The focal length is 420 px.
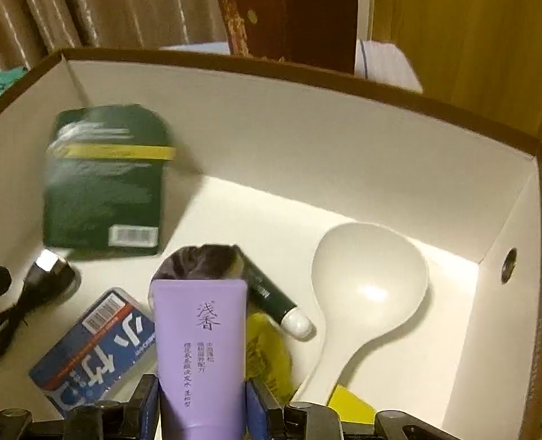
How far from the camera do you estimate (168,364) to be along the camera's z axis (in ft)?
0.40

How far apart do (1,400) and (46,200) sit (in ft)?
0.49

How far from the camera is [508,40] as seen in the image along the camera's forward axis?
0.47 meters

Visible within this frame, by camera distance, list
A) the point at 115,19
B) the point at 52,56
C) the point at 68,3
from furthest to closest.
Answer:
the point at 115,19 → the point at 68,3 → the point at 52,56

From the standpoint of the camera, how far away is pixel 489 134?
0.21m

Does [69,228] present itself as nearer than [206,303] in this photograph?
No

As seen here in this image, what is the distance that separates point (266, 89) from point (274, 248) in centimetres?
10.9

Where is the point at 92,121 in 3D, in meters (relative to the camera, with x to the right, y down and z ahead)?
(-0.129, -0.077, 0.289)

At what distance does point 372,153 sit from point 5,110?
25.4 centimetres

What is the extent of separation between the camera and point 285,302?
0.831 ft

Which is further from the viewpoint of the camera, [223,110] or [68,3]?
[68,3]

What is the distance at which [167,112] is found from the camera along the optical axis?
0.990 feet

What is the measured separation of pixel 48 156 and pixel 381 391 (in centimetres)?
27.9

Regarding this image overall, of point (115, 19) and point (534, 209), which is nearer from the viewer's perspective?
point (534, 209)

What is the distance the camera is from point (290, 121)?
0.27 meters

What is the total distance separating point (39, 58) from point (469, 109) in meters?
1.38

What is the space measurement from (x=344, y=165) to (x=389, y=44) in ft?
1.02

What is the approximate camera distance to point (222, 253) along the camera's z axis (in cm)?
24.6

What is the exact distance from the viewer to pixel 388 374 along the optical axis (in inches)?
9.27

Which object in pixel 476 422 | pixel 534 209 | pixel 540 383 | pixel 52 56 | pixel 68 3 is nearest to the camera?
pixel 540 383

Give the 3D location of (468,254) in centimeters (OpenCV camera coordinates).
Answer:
(14.1, 1.9, 27.7)

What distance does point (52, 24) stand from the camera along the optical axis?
1173mm

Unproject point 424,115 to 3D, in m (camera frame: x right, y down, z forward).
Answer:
(0.085, -0.059, 0.219)
